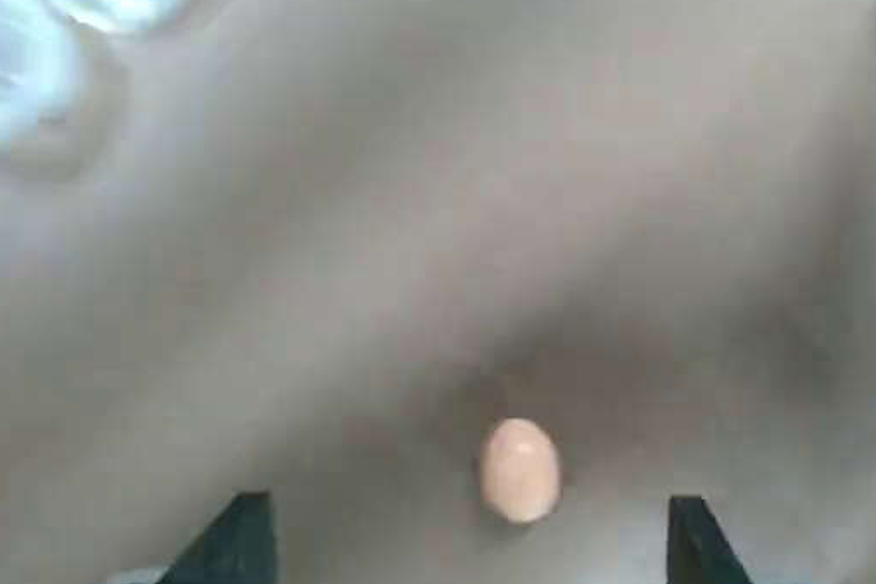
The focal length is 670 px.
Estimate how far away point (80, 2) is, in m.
0.32
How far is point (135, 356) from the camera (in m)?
0.35
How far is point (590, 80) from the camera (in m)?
0.37
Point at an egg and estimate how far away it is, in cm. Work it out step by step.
Location: (520, 469)
Opposite edges: (520, 418), (520, 522)
Apparent size = 522 - 418 = 104 px
Actual size ~ 5.8 cm
Distance = focal length * actual size / apparent size = 670 * 5.8 / 104 = 37.4 cm
